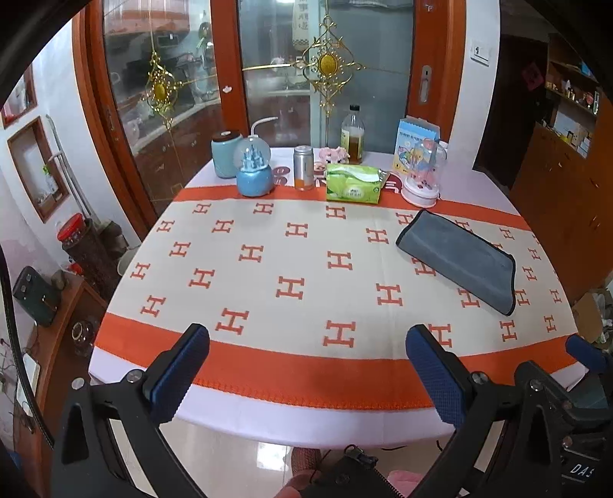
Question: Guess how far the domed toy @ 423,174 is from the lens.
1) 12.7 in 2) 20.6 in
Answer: 2

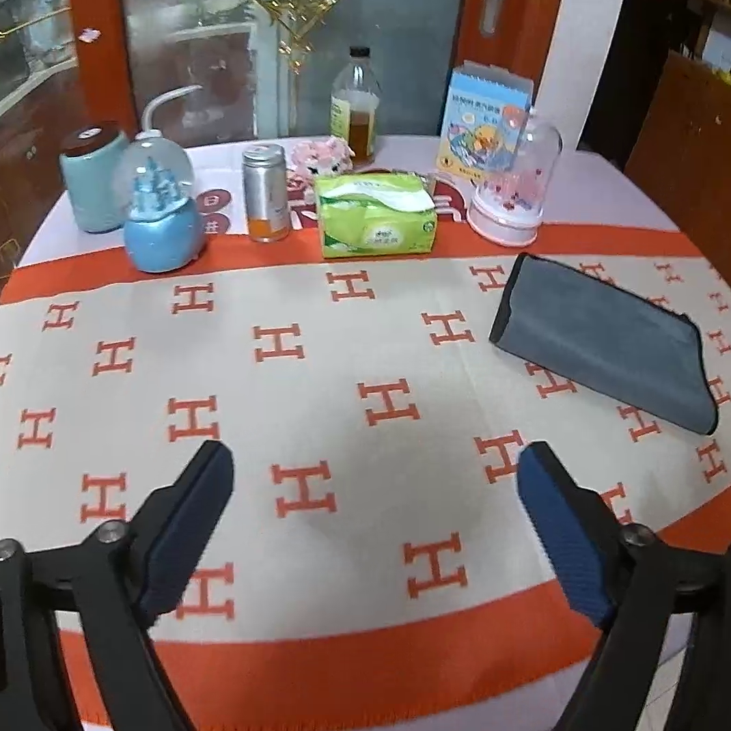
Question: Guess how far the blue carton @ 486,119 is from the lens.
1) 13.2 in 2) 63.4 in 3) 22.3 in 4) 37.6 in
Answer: 3

